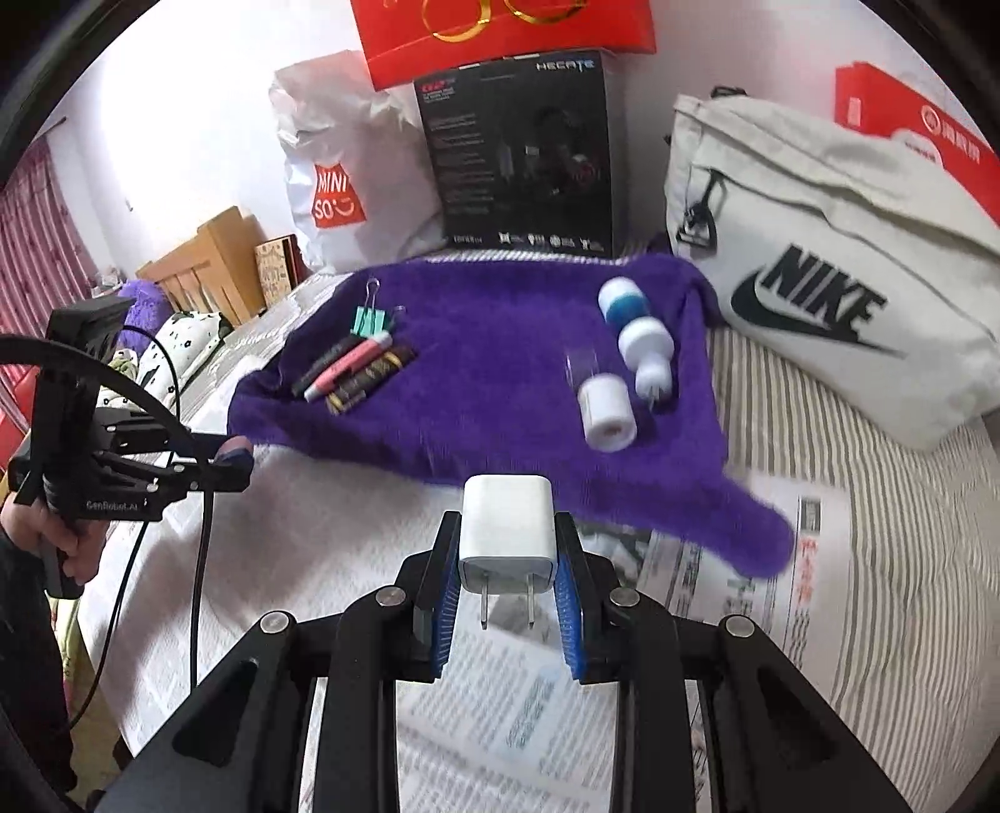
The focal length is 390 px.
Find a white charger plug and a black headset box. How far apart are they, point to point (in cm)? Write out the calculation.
White charger plug: pixel (508, 554), depth ≈ 9.6 cm
Black headset box: pixel (525, 136), depth ≈ 30.8 cm
Gap in the image plane ≈ 32.5 cm
Depth gap = 30.8 - 9.6 = 21.2 cm
Distance = sqrt(gap in the image plane^2 + depth gap^2) = sqrt(32.5^2 + 21.2^2) = 38.8 cm
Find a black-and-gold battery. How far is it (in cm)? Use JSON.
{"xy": [397, 357], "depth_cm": 28.6}
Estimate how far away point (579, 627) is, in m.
0.072
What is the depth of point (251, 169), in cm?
58.0
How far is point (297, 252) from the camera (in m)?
0.717
